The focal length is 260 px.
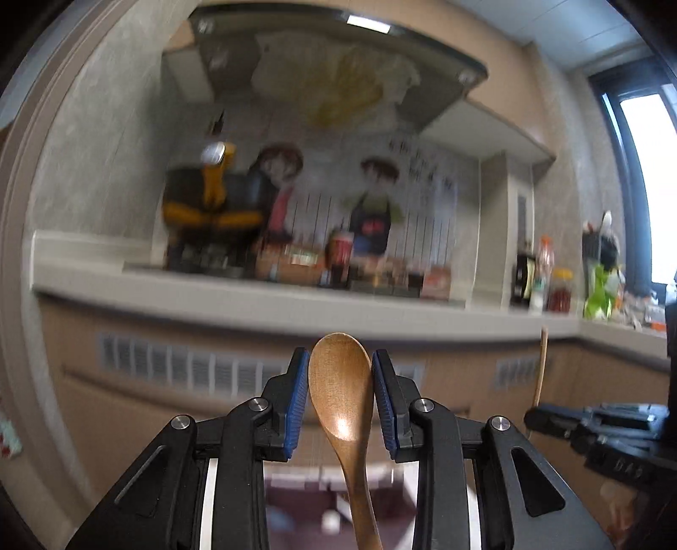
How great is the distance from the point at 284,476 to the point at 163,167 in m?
1.046

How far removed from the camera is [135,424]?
0.319 m

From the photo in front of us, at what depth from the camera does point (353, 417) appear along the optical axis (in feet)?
0.363

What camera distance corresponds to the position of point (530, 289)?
81.3 cm

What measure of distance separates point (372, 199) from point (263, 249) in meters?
0.452

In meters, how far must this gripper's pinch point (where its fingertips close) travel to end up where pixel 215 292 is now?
0.253

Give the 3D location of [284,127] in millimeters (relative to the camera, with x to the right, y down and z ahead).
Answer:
(-215, -616, 864)

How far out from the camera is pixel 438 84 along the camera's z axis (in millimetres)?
621

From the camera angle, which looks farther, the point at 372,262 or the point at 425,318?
the point at 372,262

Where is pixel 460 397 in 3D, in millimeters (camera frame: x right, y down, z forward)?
(247, 227, 454)

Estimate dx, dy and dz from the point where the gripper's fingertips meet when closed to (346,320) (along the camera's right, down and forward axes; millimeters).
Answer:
(10, 13, 232)

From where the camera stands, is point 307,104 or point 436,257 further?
point 436,257

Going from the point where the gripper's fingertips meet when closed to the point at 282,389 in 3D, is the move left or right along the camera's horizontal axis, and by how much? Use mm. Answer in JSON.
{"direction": "left", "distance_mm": 21}

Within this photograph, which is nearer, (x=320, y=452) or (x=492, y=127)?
(x=320, y=452)

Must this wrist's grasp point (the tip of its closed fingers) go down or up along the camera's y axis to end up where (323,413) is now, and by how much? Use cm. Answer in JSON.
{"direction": "down", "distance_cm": 2.6}

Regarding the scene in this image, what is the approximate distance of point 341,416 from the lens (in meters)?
0.111

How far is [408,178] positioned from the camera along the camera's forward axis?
98.4 centimetres

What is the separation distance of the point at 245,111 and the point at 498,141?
105.4 centimetres

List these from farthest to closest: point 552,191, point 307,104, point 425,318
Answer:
point 552,191
point 307,104
point 425,318

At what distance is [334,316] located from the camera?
35.8cm

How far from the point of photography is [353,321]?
0.365m

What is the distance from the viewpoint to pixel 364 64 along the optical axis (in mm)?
558

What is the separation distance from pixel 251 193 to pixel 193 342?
33.7cm

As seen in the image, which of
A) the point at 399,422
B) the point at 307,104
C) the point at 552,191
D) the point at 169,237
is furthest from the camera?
the point at 552,191

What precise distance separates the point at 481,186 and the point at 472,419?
3.412 ft

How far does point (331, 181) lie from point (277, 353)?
0.743 m

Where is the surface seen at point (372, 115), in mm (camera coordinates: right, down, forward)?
(125, -644, 828)
